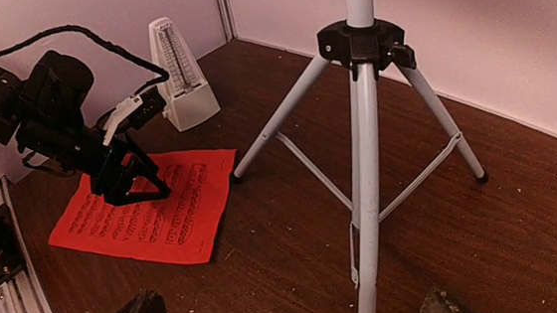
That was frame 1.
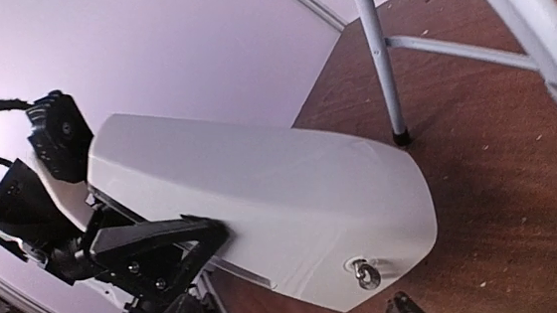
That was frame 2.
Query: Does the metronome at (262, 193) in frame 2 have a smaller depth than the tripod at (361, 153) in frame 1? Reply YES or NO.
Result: YES
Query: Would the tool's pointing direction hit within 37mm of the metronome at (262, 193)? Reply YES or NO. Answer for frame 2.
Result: YES
